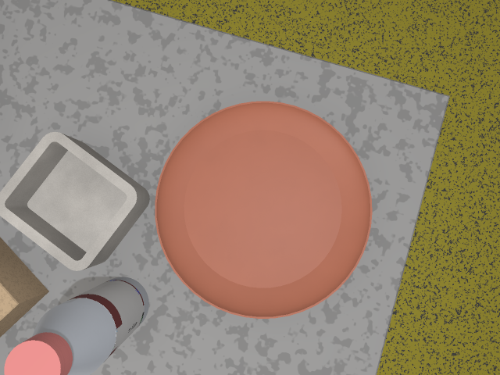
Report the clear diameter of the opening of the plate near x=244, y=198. around 18.5 cm
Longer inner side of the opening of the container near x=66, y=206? around 7.8 cm
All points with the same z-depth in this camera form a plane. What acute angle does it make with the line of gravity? around 86°
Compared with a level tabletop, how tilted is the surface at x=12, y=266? around 90°
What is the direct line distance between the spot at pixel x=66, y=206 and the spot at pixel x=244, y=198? around 15.8 cm
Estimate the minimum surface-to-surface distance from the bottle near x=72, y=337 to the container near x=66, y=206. around 1.7 cm
